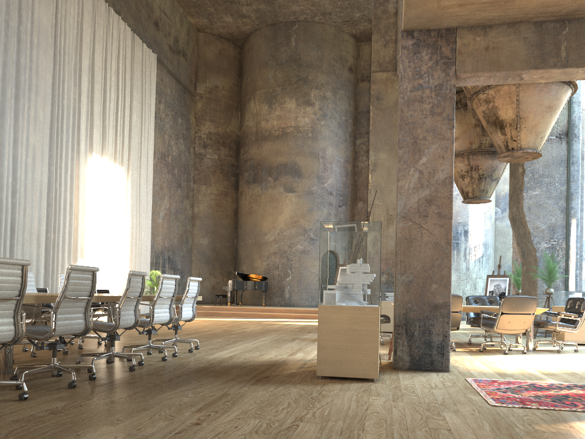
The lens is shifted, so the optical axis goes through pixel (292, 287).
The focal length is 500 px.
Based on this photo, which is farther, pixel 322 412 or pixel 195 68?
pixel 195 68

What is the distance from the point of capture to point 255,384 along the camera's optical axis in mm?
4533

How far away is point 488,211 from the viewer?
760 inches

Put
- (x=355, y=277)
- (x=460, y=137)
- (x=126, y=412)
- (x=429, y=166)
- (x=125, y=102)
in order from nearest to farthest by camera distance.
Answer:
(x=126, y=412) < (x=429, y=166) < (x=460, y=137) < (x=125, y=102) < (x=355, y=277)

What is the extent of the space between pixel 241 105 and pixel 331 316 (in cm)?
1881

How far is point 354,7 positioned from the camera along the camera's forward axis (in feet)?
61.4

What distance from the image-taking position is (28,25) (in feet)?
35.5

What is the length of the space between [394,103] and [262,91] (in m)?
9.08

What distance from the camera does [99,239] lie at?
45.0 feet

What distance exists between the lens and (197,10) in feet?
62.9

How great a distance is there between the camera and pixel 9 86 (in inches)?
404

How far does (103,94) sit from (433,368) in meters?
12.3

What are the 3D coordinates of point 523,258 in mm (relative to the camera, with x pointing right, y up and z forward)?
(5731, 727, 12452)

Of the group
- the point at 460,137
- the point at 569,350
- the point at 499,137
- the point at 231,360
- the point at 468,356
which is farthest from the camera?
the point at 460,137

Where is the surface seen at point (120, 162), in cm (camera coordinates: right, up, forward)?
(-504, 368, 1475)

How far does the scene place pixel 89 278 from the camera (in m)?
4.44

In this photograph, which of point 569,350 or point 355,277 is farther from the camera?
point 355,277

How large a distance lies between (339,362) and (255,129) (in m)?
17.2

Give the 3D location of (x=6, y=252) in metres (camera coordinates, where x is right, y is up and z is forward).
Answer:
(-5.90, 0.72, 10.36)

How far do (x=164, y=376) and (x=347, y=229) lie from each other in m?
39.0

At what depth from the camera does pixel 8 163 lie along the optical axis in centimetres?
1040

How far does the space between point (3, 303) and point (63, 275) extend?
150 inches

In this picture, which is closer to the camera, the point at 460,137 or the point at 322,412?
the point at 322,412
